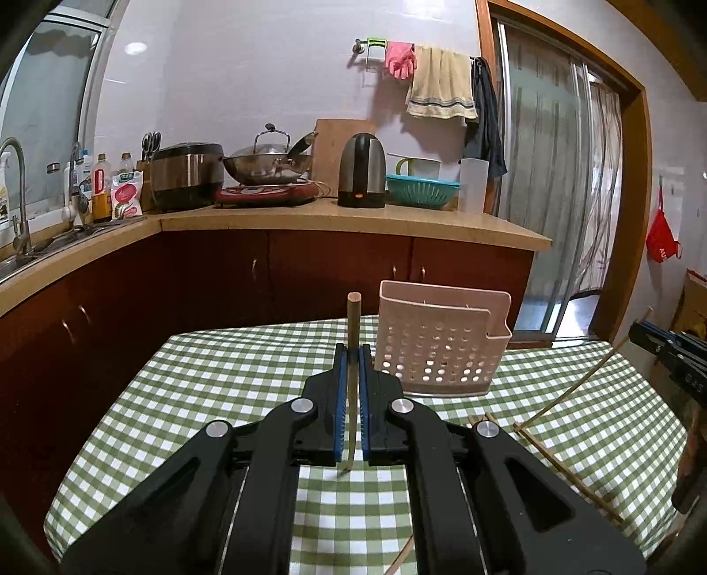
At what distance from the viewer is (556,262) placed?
4.638 feet

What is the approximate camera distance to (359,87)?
0.96m

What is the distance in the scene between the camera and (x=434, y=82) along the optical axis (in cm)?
86.0

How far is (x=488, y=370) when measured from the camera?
1.108 ft

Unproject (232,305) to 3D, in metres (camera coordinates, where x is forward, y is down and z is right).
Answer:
(0.738, 0.059, -0.352)

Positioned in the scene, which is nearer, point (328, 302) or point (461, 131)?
point (328, 302)

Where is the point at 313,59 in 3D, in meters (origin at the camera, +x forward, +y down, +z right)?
(0.907, -1.021, -0.179)

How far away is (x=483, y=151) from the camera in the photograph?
0.95 m

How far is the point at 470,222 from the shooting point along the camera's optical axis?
0.70 meters

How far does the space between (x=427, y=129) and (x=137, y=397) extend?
1.30 meters

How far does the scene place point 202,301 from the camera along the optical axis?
0.74 meters

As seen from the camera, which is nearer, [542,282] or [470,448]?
[470,448]

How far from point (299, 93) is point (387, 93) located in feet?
1.28

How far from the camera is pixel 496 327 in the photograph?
35.5cm

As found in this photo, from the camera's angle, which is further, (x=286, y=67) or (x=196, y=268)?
(x=286, y=67)

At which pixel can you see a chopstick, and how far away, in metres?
(354, 327), 0.116 metres

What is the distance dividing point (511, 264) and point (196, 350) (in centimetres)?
76.8

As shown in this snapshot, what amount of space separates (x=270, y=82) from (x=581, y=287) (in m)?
2.43

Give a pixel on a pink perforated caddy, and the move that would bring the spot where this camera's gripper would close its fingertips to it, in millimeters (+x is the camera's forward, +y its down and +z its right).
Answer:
(438,345), offset (192, 40, 106)
